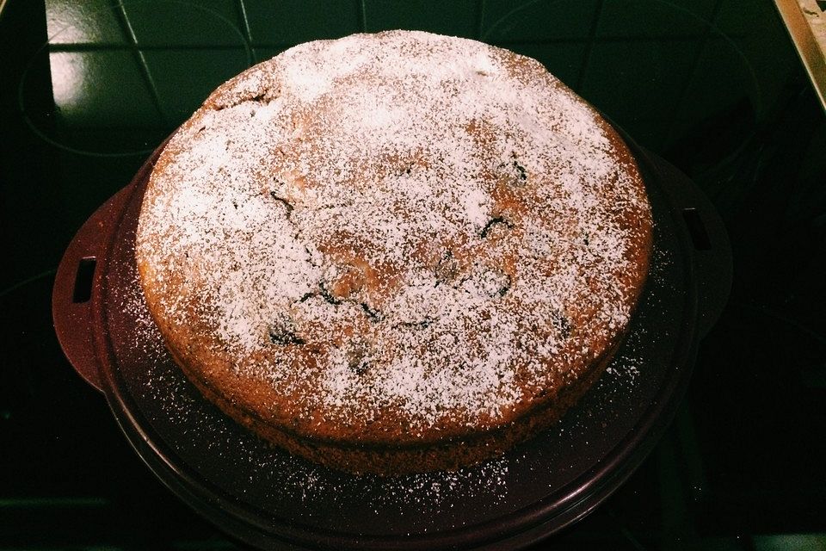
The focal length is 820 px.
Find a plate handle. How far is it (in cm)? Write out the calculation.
Position in the image: (84, 287)
Edges: (76, 370), (119, 191)
Apparent size = √((119 - 76)² + (370 - 191)²) = 184 px
True size ≈ 10.1 cm
Distance from the camera = focal length × true size / apparent size = 820 × 10.1 / 184 = 45.0 cm
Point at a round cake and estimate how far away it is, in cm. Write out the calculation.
Position in the image: (394, 248)
Edges: (136, 255), (649, 244)
Apparent size = √((649 - 136)² + (255 - 244)²) = 513 px
True size ≈ 25.0 cm
Distance from the camera = focal length × true size / apparent size = 820 × 25.0 / 513 = 40.0 cm
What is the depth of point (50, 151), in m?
0.534
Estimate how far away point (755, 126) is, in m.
0.557
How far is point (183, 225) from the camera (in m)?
0.413
